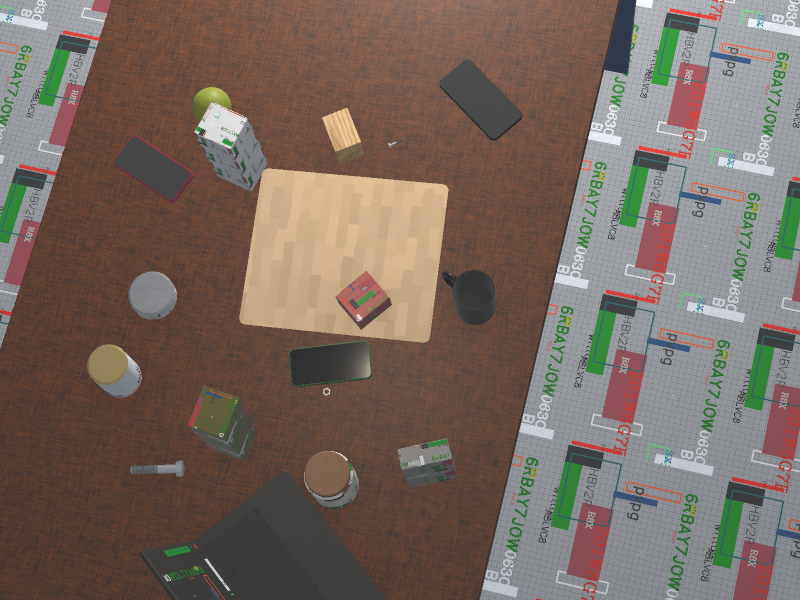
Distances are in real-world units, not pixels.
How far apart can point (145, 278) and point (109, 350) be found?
17.7cm

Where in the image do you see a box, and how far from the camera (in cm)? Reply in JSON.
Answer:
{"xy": [427, 463], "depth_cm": 278.8}

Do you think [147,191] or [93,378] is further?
[147,191]

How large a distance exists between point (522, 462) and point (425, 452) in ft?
3.156

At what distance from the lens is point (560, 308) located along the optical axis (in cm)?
381.2

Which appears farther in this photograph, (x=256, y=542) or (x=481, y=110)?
(x=481, y=110)

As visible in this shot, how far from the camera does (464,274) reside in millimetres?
2965

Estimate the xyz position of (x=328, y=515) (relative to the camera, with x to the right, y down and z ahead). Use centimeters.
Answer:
(-12.7, 38.2, 296.1)

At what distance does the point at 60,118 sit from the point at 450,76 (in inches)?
50.17

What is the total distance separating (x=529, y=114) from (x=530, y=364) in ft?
1.583

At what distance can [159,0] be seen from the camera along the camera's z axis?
10.727 feet

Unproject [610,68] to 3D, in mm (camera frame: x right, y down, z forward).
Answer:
(497, -546, 3947)

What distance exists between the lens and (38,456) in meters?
3.036

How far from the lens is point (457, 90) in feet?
10.351

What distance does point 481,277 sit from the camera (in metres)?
2.986

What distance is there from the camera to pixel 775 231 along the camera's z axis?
3818 mm

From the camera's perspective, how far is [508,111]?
313.5cm

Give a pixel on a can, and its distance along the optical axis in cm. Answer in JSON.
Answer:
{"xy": [152, 295], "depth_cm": 306.6}
